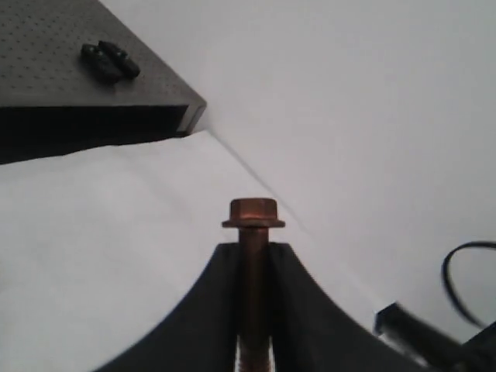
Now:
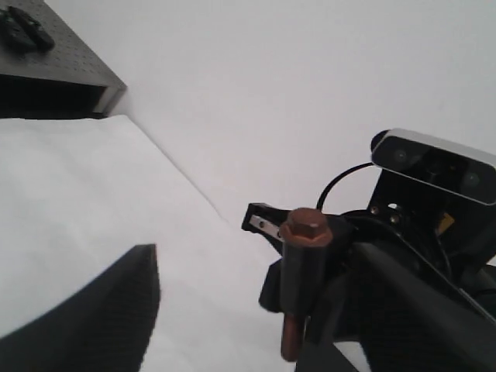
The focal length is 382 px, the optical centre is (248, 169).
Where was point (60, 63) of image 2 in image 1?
[145, 88]
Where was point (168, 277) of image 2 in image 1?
hidden
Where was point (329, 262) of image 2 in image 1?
moved
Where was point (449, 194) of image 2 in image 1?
moved
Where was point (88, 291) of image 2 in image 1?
on the gripper
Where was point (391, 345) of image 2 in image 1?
on the gripper
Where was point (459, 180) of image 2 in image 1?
moved
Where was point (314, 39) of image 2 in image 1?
out of view
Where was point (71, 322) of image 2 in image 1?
on the gripper
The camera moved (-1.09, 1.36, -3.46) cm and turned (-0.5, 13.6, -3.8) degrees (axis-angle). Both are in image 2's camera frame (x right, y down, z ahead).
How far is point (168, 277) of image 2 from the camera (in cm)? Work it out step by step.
Same point in image 1: hidden, so can't triangulate
Depth: about 56.6 cm
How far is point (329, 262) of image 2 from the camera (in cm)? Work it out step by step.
Same point in image 1: it moved, so can't triangulate
Depth: about 20.6 cm
